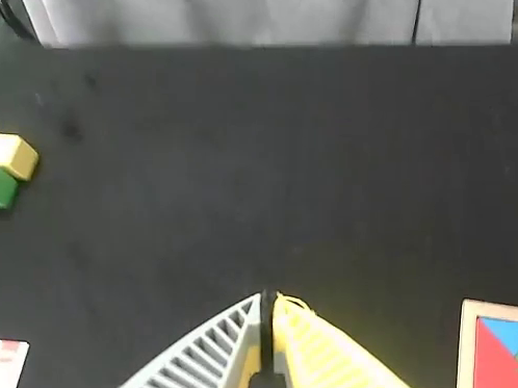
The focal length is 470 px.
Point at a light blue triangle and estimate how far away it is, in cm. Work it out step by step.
Location: (515, 334)
Edges: (508, 351), (513, 321)
Size in pixels = sqrt((513 - 508)^2 + (351 - 321)^2) = 30 px
Actual size ≈ 2.2 cm
Distance from the camera = focal length * actual size / size in pixels = 470 * 2.2 / 30 = 34.5 cm
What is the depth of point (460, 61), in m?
0.446
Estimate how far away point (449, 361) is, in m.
0.347
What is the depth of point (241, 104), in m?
0.465
